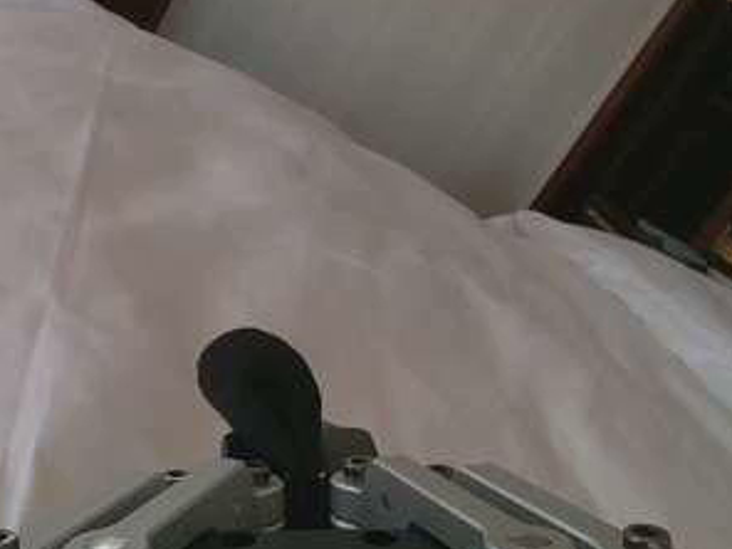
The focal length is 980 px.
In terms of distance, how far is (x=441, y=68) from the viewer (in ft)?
11.057

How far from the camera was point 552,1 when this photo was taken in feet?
11.005

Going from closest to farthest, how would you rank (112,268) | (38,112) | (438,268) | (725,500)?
(112,268)
(38,112)
(725,500)
(438,268)

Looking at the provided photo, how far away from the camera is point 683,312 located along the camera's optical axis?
129.8cm

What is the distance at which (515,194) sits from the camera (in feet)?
11.968

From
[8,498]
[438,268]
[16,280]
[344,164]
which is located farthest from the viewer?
[344,164]

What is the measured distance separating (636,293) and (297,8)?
6.878 feet

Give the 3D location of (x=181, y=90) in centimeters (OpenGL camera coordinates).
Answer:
(-17.9, 18.0, -93.0)

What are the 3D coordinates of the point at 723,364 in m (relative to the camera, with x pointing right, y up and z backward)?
(0.408, -0.102, -1.193)

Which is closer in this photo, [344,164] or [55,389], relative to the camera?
[55,389]

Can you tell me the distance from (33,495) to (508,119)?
129.71 inches

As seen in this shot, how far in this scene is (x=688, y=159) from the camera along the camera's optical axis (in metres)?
3.469

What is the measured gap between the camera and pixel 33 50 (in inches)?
30.21

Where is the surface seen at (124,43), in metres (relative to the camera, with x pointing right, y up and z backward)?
(-0.245, 0.236, -0.961)

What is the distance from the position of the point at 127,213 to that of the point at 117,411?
20.9 centimetres

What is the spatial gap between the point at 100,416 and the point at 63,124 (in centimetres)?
32.1

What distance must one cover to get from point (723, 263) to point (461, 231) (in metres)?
1.398

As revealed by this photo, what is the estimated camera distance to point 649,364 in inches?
44.38

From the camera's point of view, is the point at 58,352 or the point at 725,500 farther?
the point at 725,500

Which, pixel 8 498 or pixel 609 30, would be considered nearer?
pixel 8 498

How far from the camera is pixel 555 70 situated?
3468 mm

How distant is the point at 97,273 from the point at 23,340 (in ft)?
0.307

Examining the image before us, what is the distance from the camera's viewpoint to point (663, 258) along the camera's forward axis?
155.2 centimetres
